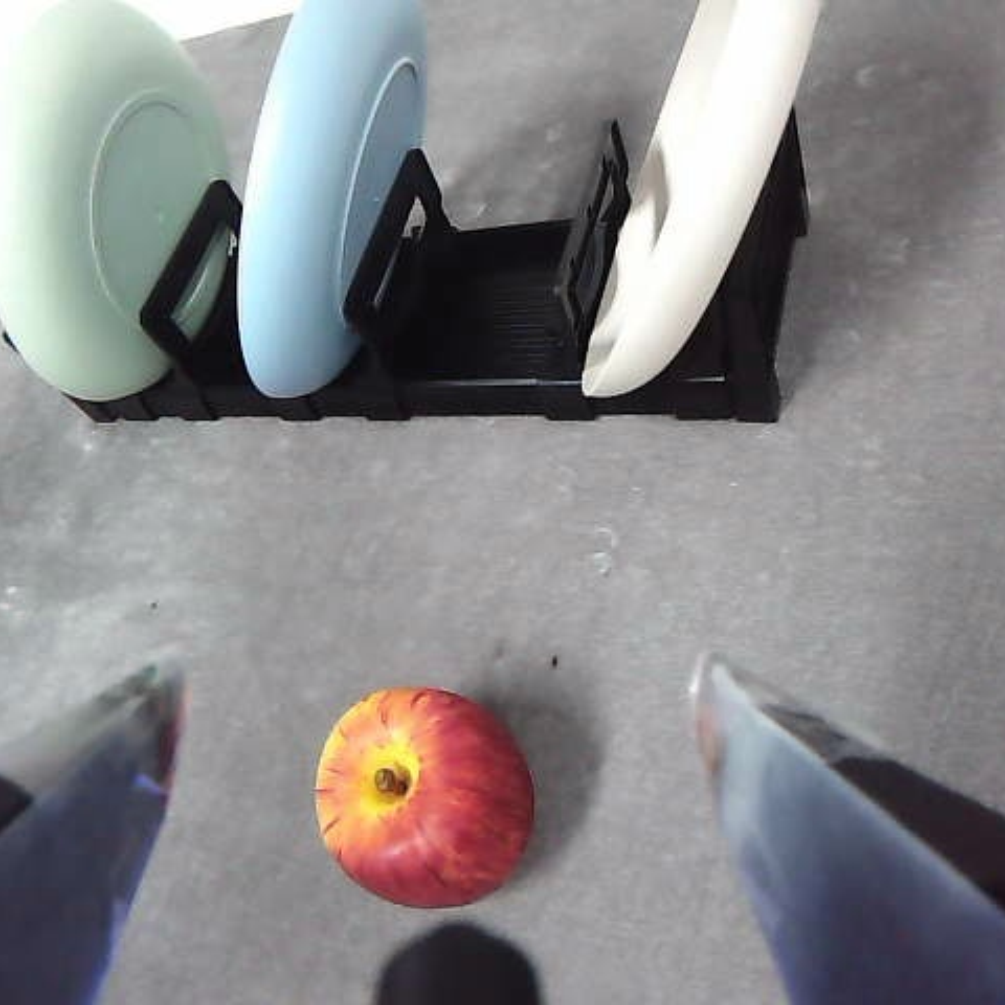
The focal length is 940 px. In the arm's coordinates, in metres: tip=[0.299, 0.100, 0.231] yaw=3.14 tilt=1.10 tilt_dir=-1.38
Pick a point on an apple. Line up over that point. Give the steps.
Apple: at (423, 794)
Going straight down, the gripper lands: below the image
Gap right in the image ≈ -0.063 m
Gap up in the image ≈ 0.052 m
Image right, in the arm's axes = (cos(yaw), sin(yaw)) = (cos(3.14), sin(3.14)) = (-1.000, 0.002)
Image up, in the arm's axes = (-sin(yaw), cos(yaw)) = (-0.002, -1.000)
Move = gap right * image right + gap up * image up = -0.063 * (-1.000, 0.002) + 0.052 * (-0.002, -1.000) = (0.063, -0.052) m
Target = tip + move = (0.299, 0.100) + (0.063, -0.052) = (0.362, 0.048) m
Length of the move = sqrt(0.063^2 + (-0.052)^2) = 0.082 m
Lined up already (within 0.02 m)? 0.082 >= 0.02, so no
